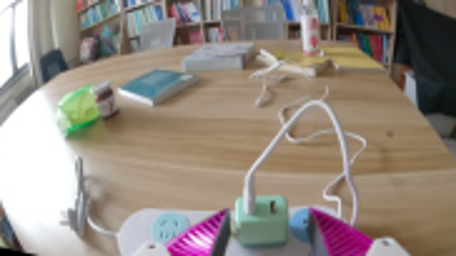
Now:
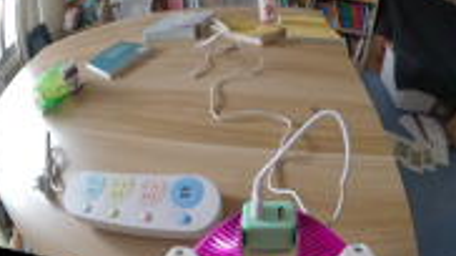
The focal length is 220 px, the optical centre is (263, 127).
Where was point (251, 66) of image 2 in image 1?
[317, 95]
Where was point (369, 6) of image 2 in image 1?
[387, 35]
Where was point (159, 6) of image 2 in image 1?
[180, 41]
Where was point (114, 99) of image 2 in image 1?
[163, 126]
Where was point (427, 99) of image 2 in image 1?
[449, 121]
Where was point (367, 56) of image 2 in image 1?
hidden
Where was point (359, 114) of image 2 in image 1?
[424, 134]
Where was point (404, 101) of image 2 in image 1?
hidden
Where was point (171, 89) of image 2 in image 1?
[235, 117]
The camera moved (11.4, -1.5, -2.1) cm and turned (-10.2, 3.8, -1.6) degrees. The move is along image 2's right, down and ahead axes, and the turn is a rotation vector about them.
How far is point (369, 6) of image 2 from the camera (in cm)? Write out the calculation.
In image 1: (387, 35)
Lens distortion: too large to triangulate
Depth by eye ≈ 164.9 cm
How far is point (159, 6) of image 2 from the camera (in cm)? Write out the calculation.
In image 1: (180, 41)
Lens distortion: too large to triangulate
Depth by eye ≈ 186.9 cm
